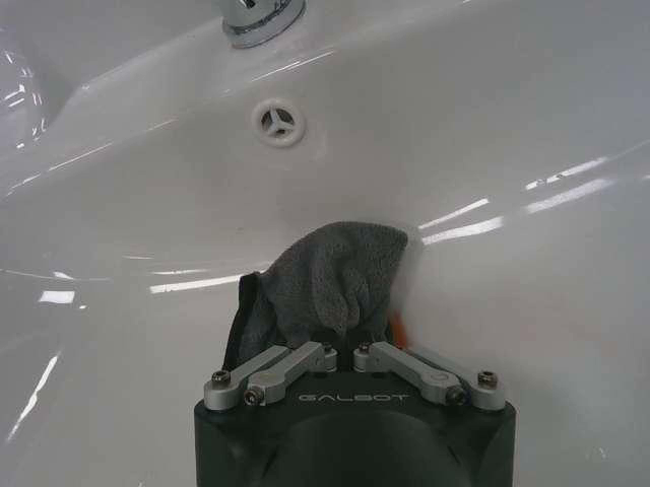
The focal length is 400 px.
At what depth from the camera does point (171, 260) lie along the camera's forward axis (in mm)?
276

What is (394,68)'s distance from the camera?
18.3 cm

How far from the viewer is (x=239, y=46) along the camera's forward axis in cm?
21.4

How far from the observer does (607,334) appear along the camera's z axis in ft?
0.590

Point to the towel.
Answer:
[335,284]

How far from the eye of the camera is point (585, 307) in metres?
0.186

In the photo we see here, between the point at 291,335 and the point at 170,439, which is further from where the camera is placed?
the point at 170,439

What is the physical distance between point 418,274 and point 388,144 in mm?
77

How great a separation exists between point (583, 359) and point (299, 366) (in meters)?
0.138

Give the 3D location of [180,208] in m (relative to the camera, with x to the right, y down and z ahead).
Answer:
(-0.088, -0.024, 0.251)

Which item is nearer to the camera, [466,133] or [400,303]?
[466,133]

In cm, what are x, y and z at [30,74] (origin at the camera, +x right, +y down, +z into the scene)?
(-19.9, -12.0, 27.2)

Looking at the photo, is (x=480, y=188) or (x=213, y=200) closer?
(x=480, y=188)

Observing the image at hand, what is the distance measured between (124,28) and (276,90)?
13.3 cm

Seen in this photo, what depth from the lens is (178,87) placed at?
0.225m

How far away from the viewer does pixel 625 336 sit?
0.579 ft

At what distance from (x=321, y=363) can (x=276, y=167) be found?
0.120m

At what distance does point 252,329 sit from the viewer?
19.3 cm
